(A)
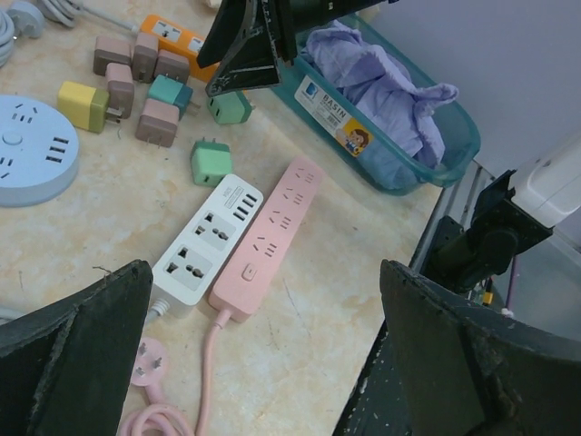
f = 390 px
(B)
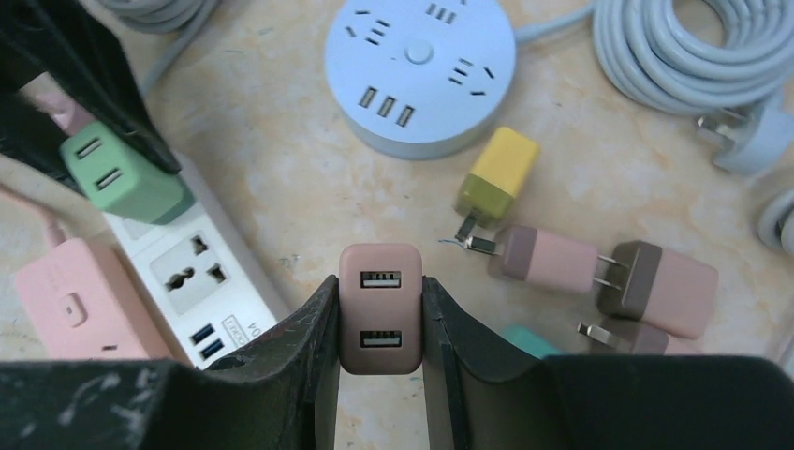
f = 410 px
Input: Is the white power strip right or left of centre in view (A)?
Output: left
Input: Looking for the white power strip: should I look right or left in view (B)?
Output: left
